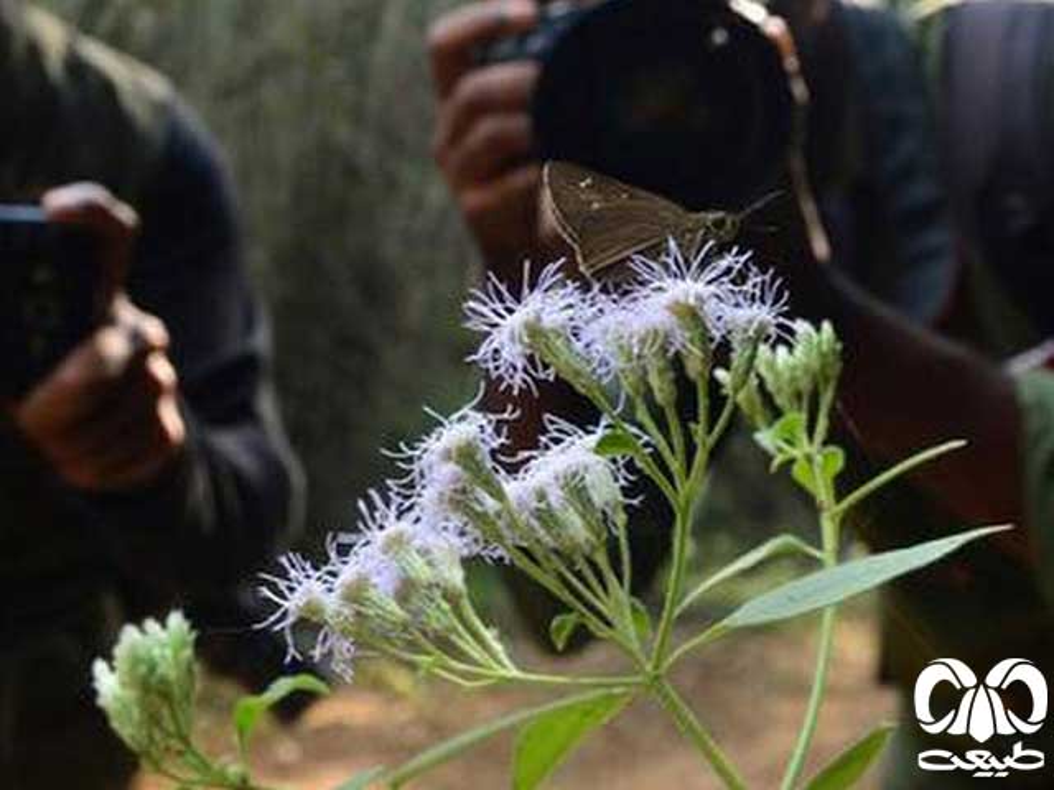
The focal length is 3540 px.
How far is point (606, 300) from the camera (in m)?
0.33
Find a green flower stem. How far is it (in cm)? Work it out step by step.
Location: (685, 532)
Edge pixels: (652, 667), (728, 397)
Size in pixels = √((728 - 652)² + (667 - 397)²) = 280 px
Physical size ≈ 2.6 cm
Depth = focal length × physical size / size in pixels = 3540 × 2.6 / 280 = 32.9 cm
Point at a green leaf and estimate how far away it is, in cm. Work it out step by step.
Location: (847, 580)
Edge pixels: (722, 626), (1008, 527)
Size in pixels = √((1008 - 722)² + (626 - 527)²) = 303 px
Physical size ≈ 2.7 cm
Depth = focal length × physical size / size in pixels = 3540 × 2.7 / 303 = 31.5 cm
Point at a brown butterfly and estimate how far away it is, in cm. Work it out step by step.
Location: (626, 218)
Edge pixels: (549, 204), (736, 234)
Size in pixels = √((736 - 549)² + (234 - 204)²) = 189 px
Physical size ≈ 1.8 cm
Depth = focal length × physical size / size in pixels = 3540 × 1.8 / 189 = 33.7 cm
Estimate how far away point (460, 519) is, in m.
0.32
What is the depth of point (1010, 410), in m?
0.45
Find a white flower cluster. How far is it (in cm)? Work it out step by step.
Location: (529, 487)
Edge pixels: (317, 655), (741, 255)
Size in pixels = √((741 - 317)² + (655 - 255)²) = 583 px
Physical size ≈ 5.3 cm
Depth = focal length × physical size / size in pixels = 3540 × 5.3 / 583 = 32.2 cm
